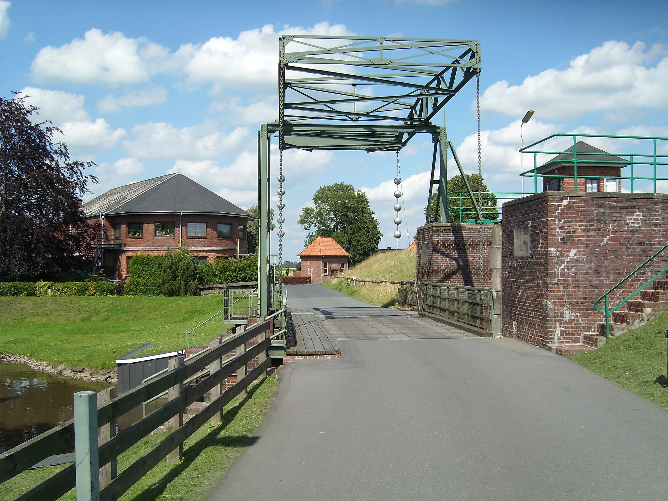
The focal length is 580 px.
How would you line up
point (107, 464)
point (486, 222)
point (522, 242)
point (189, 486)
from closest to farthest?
point (107, 464) → point (189, 486) → point (522, 242) → point (486, 222)

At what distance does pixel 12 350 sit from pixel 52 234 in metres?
12.5

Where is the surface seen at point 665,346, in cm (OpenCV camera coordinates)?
(504, 146, 885)

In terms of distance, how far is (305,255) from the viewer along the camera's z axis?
244 feet

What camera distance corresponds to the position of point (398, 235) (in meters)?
31.6

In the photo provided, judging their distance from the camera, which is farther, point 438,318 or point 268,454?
point 438,318

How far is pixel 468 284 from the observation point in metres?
20.1

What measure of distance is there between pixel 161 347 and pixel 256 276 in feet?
60.9

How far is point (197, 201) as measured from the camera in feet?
153

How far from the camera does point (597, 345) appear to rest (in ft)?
34.6

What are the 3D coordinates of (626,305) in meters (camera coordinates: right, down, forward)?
(5.70, 1.08, 11.38)

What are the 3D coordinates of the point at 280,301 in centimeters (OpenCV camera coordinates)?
(-125, 120, 1373)

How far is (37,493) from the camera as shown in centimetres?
333

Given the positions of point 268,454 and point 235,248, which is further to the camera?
point 235,248

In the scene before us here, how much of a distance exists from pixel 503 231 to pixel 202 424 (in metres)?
9.43

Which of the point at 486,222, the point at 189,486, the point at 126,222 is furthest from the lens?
the point at 126,222

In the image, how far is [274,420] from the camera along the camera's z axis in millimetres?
7133

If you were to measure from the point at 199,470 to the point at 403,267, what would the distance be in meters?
39.8

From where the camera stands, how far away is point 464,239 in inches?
797

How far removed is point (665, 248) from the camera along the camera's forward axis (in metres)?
11.7

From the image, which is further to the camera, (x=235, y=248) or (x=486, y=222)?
(x=235, y=248)

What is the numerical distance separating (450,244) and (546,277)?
28.4 feet

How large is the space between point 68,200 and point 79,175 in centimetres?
233
